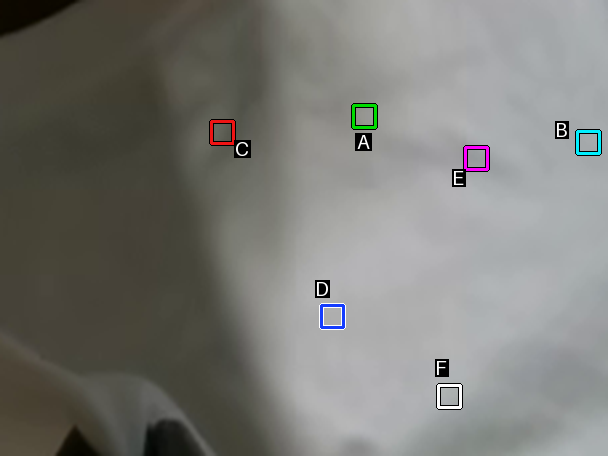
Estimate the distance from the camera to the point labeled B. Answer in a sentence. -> The estimated depth of the point labeled B from the camera is 32.7cm.
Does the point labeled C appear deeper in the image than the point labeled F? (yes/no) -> no
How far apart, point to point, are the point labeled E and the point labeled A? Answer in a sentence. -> Taking depth into account, the point labeled E and the point labeled A are 4.7cm apart.
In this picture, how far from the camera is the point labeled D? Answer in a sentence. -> From the viewpoint of this photo, the point labeled D is 26.5cm away.
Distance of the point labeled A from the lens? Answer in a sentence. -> The point labeled A is at a depth of 27.2cm.
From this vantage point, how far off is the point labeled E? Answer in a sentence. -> From the viewpoint of this photo, the point labeled E is 29.8cm away.
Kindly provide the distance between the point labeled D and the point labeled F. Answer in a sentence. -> Going straight from the point labeled D to the point labeled F covers 5.1cm.
